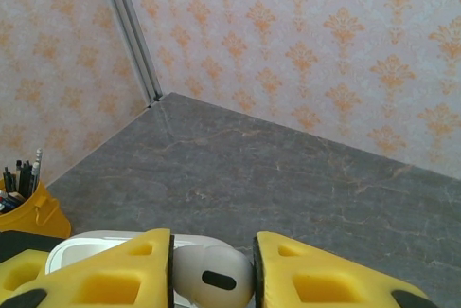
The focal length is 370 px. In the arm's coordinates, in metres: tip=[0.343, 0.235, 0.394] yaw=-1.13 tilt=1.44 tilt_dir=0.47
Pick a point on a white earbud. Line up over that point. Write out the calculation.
White earbud: pixel (212, 277)
Going straight down, the gripper lands at: (219, 249)
Offset right in the picture ≈ -0.001 m
Offset up in the picture ≈ -0.009 m
Picture right, in the arm's axes = (cos(yaw), sin(yaw)) = (cos(-1.13), sin(-1.13)) = (0.427, -0.904)
Picture up, in the arm's axes = (-sin(yaw), cos(yaw)) = (0.904, 0.427)
Move = offset right * picture right + offset up * picture up = -0.001 * (0.427, -0.904) + (-0.009) * (0.904, 0.427) = (-0.009, -0.003) m
Goal = tip + move = (0.343, 0.235) + (-0.009, -0.003) = (0.334, 0.232) m
Distance to move = sqrt((-0.009)^2 + (-0.003)^2) = 0.009 m
Lined up already (within 0.02 m)? 0.009 < 0.02, so yes
